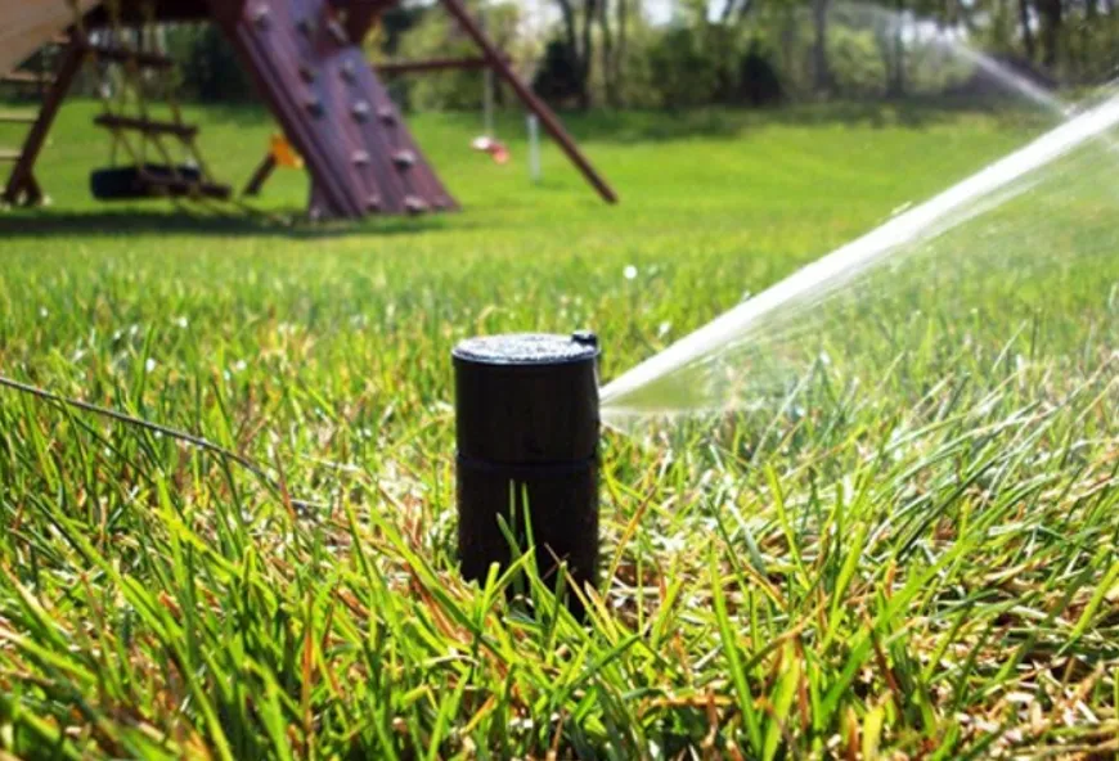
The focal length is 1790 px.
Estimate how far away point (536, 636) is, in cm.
55.0
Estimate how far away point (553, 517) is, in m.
0.558
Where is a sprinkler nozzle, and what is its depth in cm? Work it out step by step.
Location: (527, 451)
Edge pixels: (525, 336), (569, 606)
Size in the image = √((569 − 525)² + (606 − 336)²) = 274 px
Real size ≈ 8.5 cm
Distance from the camera = focal length × real size ÷ size in the image = 1790 × 8.5 ÷ 274 = 55.5 cm
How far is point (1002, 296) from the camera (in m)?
0.687
